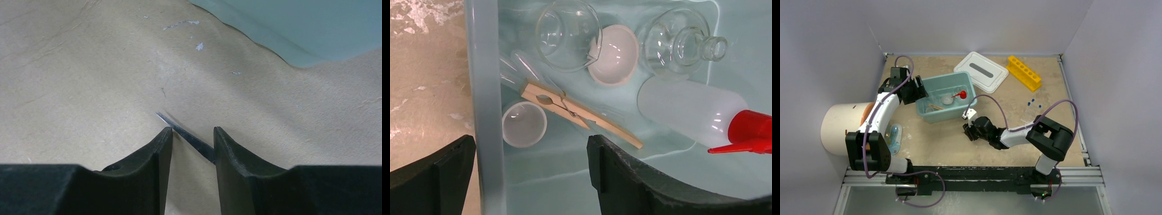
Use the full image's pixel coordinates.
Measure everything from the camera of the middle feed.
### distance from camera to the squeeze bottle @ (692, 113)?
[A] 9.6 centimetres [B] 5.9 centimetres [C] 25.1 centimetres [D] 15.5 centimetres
C

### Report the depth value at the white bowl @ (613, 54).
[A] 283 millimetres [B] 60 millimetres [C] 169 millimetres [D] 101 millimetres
A

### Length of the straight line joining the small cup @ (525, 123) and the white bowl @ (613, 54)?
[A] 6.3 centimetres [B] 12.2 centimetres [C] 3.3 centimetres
B

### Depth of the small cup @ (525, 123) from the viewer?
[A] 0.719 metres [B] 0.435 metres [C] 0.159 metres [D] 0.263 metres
D

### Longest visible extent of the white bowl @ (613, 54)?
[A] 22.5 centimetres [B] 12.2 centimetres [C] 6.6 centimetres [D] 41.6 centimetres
C

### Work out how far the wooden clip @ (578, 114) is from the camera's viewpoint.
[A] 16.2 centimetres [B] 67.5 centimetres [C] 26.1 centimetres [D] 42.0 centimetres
C

